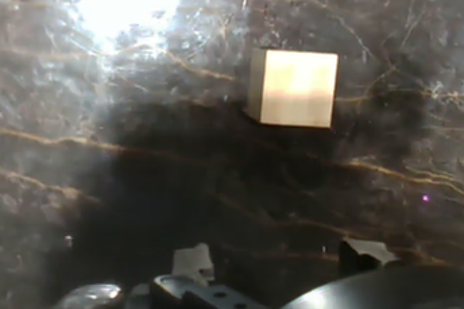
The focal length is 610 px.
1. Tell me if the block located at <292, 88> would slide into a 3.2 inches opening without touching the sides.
Yes.
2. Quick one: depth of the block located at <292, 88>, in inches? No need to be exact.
About 10 inches from the camera.
